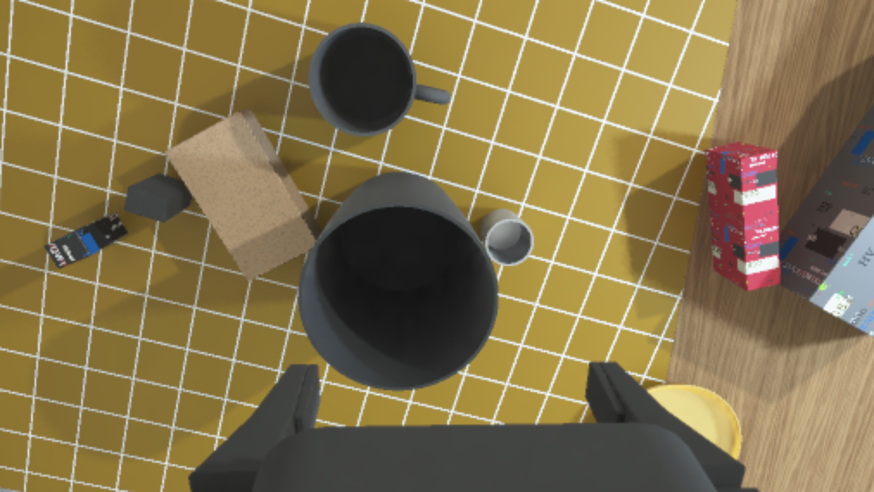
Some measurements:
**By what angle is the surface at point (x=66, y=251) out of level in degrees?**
1

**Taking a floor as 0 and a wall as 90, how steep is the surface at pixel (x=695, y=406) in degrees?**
1

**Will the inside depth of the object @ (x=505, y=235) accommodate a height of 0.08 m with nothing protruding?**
No.

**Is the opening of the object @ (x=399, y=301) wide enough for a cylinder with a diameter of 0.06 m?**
Yes.

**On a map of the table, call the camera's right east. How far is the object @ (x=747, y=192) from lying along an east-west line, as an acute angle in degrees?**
78

